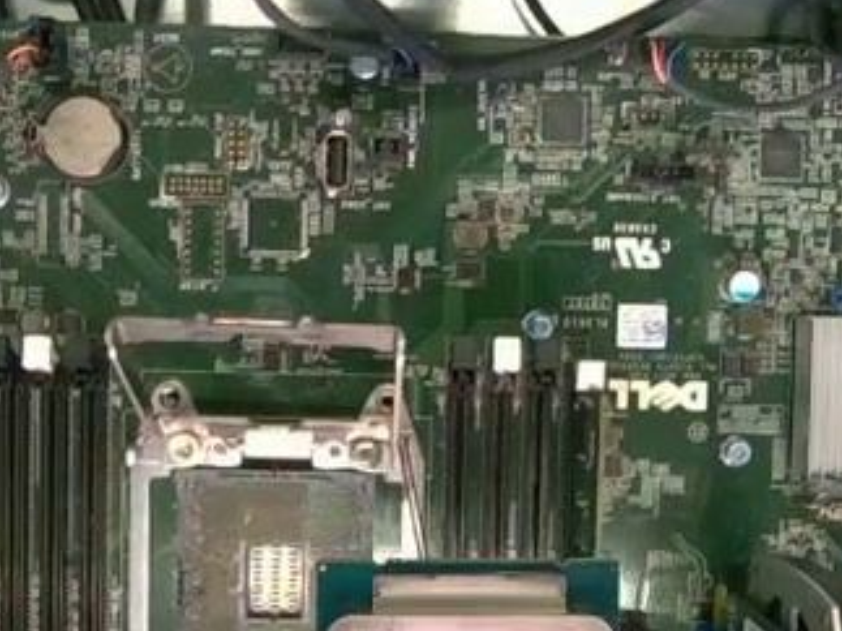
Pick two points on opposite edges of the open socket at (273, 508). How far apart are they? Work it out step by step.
Real size: about 7.7 cm
Edges: (130, 518), (421, 499)
Size in pixels = sqrt((421 - 130)^2 + (518 - 499)^2) = 292 px
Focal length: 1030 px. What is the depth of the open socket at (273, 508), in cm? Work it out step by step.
Depth = focal length * real size / size in pixels = 1030 * 7.7 / 292 = 27.2 cm
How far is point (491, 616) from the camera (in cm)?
15.0
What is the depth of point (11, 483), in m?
0.268
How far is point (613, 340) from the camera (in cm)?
27.4
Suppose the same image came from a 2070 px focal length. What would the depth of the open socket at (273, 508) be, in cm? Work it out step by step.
Depth = focal length * real size / size in pixels = 2070 * 7.7 / 292 = 54.6 cm
